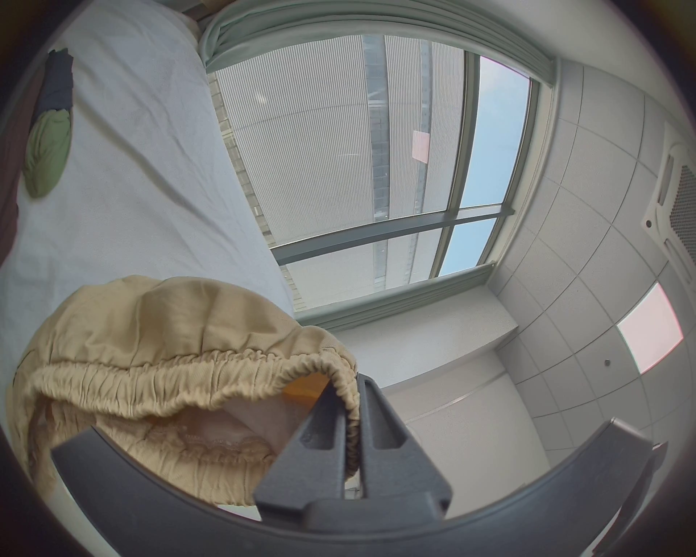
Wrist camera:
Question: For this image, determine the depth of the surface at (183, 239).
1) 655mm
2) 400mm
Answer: 2) 400mm

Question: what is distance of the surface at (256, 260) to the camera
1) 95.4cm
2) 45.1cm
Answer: 1) 95.4cm

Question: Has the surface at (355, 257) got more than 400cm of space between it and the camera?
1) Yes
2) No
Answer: 2) No

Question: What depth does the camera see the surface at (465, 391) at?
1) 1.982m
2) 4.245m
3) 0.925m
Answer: 1) 1.982m

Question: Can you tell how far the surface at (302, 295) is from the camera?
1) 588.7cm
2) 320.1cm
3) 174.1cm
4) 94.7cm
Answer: 3) 174.1cm

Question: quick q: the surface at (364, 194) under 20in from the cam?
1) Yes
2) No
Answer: 2) No

